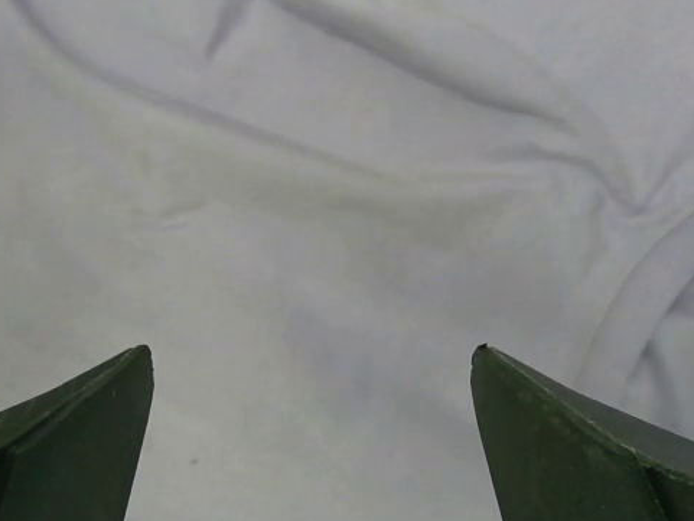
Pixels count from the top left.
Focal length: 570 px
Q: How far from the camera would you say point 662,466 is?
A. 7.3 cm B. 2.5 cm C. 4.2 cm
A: A
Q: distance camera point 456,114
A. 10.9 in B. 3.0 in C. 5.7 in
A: A
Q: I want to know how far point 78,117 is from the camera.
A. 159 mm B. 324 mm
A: B
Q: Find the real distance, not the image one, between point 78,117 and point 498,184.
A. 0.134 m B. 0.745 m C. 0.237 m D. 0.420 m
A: C
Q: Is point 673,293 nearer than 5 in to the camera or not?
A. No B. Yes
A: A
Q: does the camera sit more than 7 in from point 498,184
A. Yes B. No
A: A
